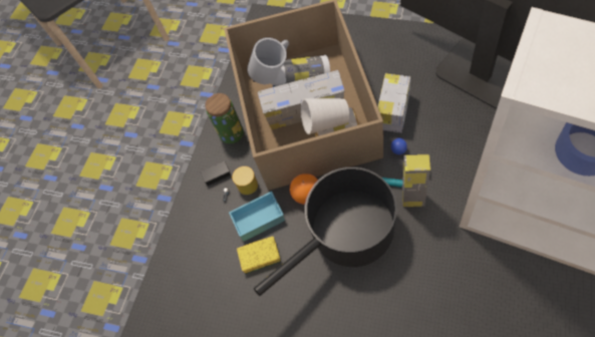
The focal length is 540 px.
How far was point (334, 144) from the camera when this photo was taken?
1230 millimetres

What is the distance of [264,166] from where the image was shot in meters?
1.241

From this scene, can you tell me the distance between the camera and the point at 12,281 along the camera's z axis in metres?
2.138

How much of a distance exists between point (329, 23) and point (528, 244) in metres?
0.763

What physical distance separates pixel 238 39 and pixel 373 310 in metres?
0.771

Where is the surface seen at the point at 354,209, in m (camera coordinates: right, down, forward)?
(0.137, 0.098, 1.281)

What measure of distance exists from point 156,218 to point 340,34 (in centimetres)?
114.8

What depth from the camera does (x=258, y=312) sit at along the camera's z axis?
1204 mm

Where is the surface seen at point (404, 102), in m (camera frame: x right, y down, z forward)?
(0.267, -0.163, 1.313)

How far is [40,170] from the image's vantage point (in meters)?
2.365

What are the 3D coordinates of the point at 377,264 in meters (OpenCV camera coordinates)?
(0.183, 0.218, 1.213)

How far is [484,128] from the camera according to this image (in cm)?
133.6

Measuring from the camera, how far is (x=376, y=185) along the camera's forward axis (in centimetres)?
122.9

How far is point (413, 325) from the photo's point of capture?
113.9 centimetres

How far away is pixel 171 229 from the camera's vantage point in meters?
1.331

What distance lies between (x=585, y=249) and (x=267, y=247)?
711 millimetres

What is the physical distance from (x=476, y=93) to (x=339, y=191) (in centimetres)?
45.3
